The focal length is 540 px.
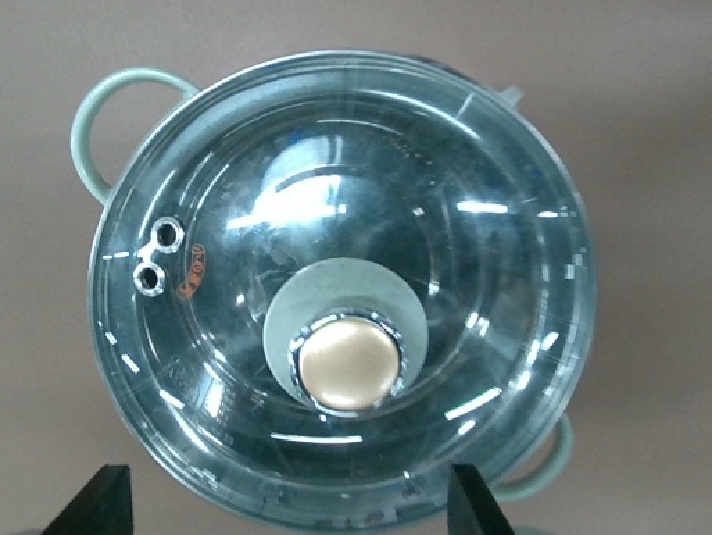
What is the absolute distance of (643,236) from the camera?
40.4cm

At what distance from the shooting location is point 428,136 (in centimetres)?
25.7

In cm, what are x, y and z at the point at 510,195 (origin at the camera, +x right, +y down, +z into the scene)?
(7.4, -3.5, 26.3)

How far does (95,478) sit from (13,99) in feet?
1.03

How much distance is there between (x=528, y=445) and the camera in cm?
27.6

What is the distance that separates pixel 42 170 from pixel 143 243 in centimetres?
17.2

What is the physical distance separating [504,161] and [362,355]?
0.12m

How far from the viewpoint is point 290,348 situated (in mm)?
200

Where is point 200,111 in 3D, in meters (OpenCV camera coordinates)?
(-0.066, -0.066, 0.226)

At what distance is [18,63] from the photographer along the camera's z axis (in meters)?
0.34

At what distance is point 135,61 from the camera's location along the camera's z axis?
13.71 inches

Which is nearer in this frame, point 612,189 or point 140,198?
point 140,198

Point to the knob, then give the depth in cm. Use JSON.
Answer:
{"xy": [351, 361], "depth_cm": 19.9}

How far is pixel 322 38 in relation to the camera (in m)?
0.35

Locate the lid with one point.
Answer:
[460,210]

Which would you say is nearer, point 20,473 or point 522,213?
point 522,213

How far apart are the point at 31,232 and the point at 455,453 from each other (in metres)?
0.32

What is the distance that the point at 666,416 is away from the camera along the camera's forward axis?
44.0 cm

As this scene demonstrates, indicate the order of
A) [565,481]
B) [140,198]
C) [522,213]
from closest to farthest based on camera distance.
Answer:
[140,198], [522,213], [565,481]
